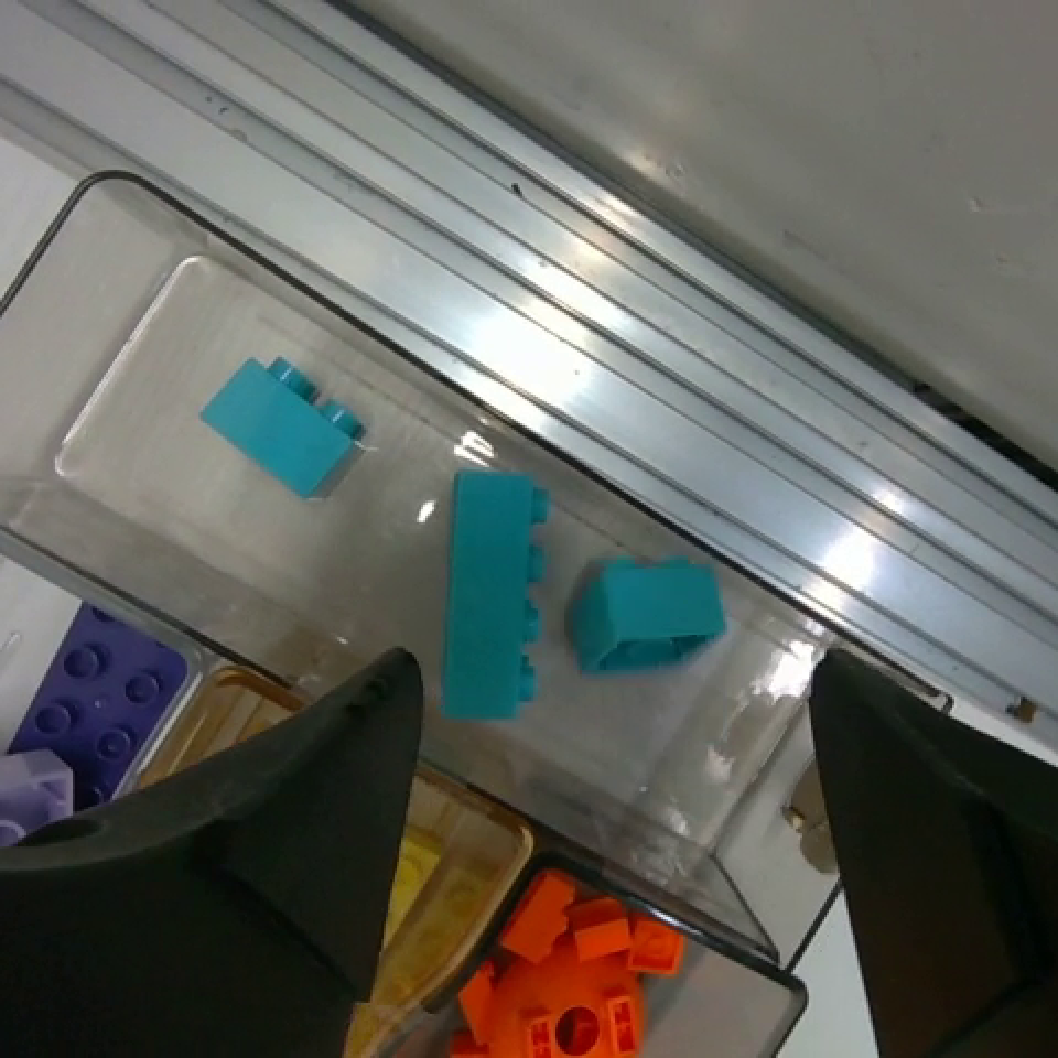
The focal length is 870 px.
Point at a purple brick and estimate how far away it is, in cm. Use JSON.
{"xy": [111, 684], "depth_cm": 21.8}
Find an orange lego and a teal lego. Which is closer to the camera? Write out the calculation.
Orange lego: at (541, 920), depth: about 24.4 cm
Teal lego: at (492, 618), depth: about 21.9 cm
Depths: 21.9 < 24.4
Answer: teal lego
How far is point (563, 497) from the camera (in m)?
0.256
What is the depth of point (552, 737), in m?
0.258
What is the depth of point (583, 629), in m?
0.249
